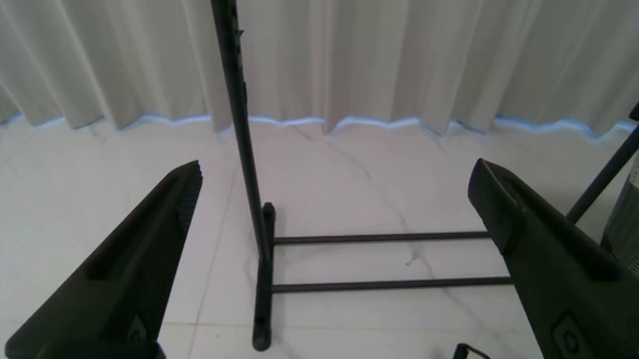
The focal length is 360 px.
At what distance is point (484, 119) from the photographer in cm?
130.6

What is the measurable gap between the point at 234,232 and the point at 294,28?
0.673 meters

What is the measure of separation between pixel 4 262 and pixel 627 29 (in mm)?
1952

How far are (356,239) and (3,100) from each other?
54.57 inches

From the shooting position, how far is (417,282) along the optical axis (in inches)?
34.72

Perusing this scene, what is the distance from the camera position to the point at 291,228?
100.4 cm

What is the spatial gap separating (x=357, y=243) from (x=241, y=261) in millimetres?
318

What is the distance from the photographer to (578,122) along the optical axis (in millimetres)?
1374

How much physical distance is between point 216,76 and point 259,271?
0.697m

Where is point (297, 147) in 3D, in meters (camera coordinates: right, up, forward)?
(-0.079, 0.115, 1.275)

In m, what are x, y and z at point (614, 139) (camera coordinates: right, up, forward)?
(1.099, 0.148, 1.335)

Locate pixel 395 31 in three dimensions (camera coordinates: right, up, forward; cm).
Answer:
(24.3, 47.4, 112.7)

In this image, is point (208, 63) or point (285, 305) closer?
point (285, 305)

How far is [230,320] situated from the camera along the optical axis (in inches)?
31.69

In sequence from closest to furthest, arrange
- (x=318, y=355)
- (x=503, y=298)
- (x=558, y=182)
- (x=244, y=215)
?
(x=318, y=355) < (x=503, y=298) < (x=244, y=215) < (x=558, y=182)

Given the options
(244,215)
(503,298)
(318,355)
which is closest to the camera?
(318,355)

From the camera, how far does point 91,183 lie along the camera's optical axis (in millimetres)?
1106

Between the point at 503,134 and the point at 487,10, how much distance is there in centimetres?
48.2

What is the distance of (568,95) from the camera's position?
4.249 ft

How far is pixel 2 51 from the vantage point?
1123 millimetres

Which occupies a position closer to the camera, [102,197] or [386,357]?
[386,357]

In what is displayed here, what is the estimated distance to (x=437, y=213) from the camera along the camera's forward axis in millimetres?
1063

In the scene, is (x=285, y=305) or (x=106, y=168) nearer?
(x=285, y=305)
